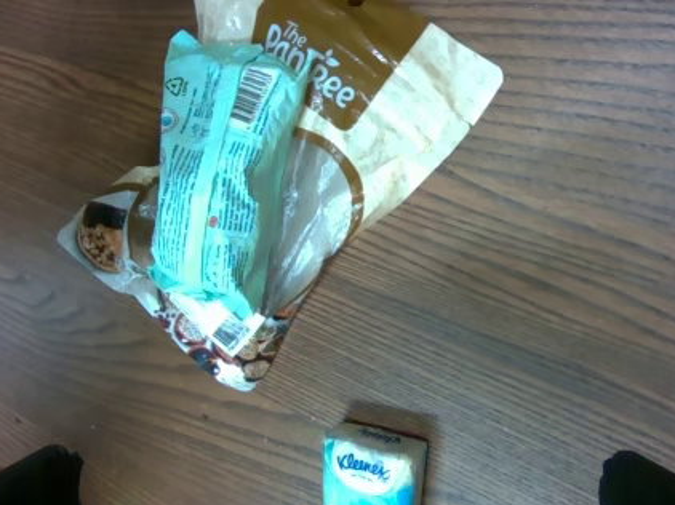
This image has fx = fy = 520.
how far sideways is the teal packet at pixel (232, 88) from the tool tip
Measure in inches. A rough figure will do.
About 2 inches to the left.
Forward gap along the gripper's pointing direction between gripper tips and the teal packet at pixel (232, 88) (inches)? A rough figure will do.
I'd say 7 inches.
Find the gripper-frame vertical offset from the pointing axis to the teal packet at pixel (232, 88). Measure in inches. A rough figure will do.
The gripper should go 2 inches up.
